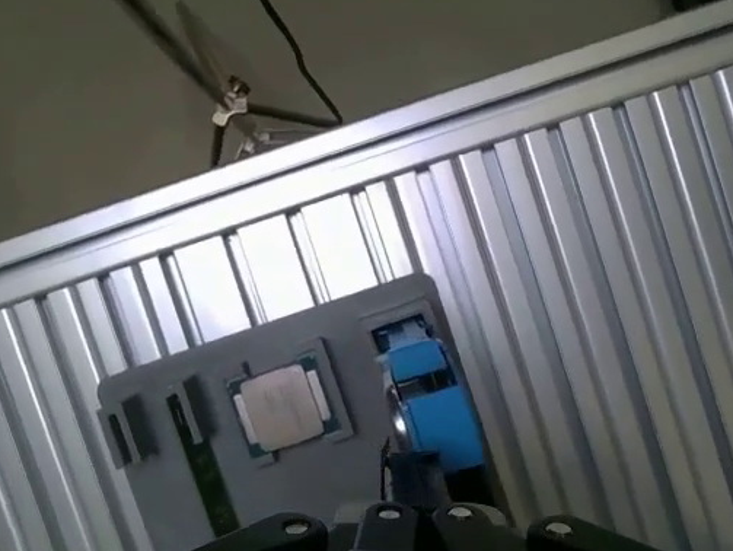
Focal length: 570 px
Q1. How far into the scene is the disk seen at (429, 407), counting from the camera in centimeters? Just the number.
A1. 17.3

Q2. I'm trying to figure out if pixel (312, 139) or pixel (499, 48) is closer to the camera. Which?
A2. pixel (312, 139)

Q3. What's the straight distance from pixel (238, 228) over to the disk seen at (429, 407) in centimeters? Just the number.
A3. 20.0

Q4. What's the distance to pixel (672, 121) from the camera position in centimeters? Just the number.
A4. 33.3

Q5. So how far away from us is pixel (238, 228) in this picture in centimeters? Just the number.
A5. 33.6

